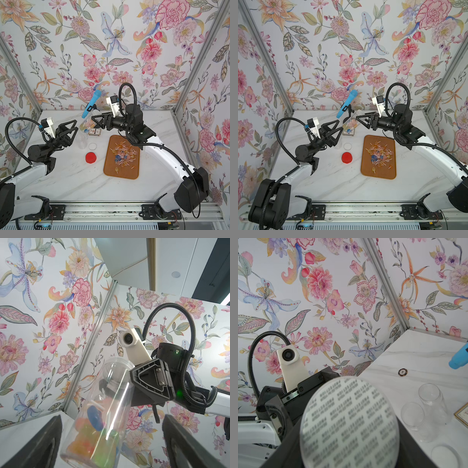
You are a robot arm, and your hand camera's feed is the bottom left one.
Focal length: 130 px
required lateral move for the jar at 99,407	left
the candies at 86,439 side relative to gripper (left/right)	left
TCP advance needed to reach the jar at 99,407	37 millimeters
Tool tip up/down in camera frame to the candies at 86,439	down
